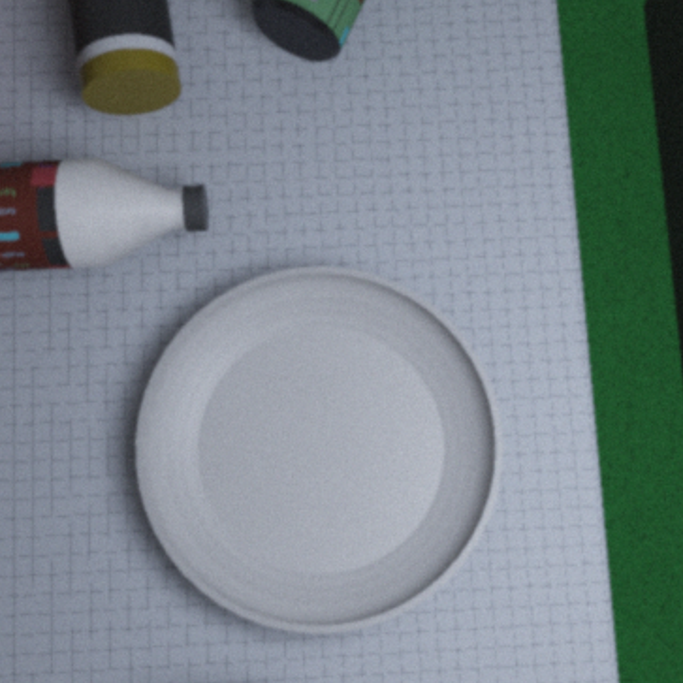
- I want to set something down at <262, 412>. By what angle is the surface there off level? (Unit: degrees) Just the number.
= 0
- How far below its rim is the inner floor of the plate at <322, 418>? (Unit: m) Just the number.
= 0.025
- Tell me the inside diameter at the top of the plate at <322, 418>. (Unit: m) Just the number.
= 0.223
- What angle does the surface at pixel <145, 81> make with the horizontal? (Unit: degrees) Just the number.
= 90
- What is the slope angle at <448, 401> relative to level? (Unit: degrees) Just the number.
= 21
